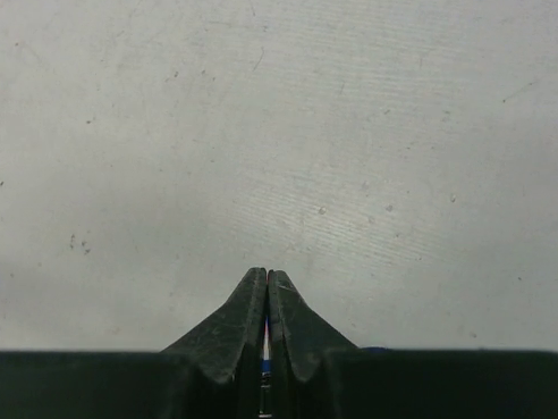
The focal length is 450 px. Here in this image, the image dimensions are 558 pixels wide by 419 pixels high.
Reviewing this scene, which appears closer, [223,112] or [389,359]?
[389,359]

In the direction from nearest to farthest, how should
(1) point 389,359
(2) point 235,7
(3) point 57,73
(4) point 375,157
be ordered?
(1) point 389,359
(4) point 375,157
(2) point 235,7
(3) point 57,73

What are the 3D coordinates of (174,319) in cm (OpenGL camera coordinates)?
(-7.3, -7.7, -30.9)

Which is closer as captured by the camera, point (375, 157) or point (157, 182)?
point (375, 157)

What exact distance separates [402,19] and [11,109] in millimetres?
338

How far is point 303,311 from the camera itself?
0.103 metres

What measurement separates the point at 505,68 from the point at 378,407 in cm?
29.9

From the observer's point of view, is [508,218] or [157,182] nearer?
[508,218]

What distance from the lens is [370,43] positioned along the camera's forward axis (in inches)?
12.17

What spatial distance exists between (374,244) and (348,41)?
144 mm

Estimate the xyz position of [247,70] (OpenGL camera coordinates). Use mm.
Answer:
(-23, 102, -334)

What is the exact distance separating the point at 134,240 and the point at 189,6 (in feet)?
0.630

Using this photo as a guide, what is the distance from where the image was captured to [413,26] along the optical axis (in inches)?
11.91

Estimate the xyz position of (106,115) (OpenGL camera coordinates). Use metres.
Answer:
(-0.141, 0.077, -0.364)

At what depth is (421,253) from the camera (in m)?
0.270

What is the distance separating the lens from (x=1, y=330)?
352 millimetres

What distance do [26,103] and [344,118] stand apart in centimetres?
28.4

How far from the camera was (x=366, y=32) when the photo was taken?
12.27 inches

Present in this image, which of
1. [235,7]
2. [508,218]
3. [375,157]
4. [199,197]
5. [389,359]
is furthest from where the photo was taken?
[235,7]

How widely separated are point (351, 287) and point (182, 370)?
248 millimetres

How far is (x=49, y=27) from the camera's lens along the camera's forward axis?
40.5cm

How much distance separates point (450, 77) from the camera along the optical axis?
11.33 inches

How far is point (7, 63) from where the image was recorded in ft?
1.350
